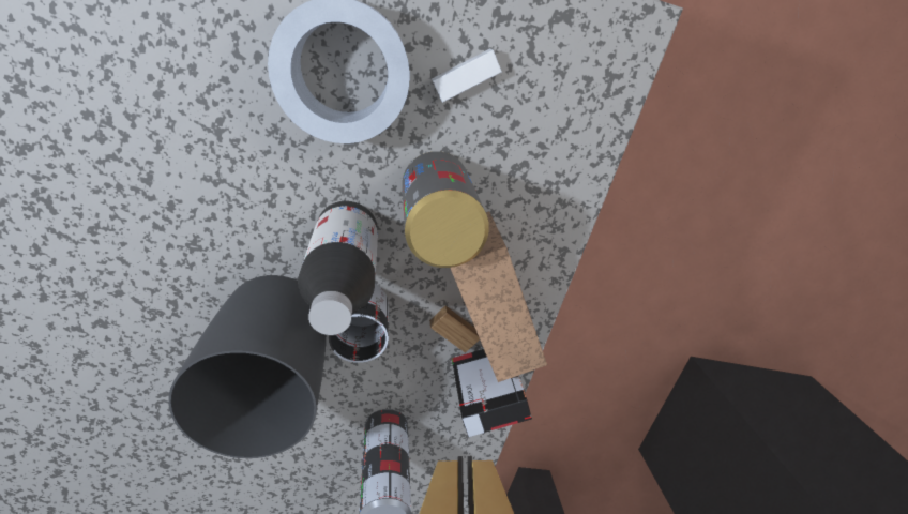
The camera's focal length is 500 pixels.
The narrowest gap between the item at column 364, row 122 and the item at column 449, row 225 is 4.5 cm.
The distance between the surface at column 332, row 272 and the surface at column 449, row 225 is 9.6 cm.
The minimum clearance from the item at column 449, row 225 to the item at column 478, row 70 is 4.7 cm.
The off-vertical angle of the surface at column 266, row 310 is 2°.
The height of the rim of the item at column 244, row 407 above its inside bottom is 13.5 cm.
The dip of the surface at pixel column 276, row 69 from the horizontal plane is 0°.
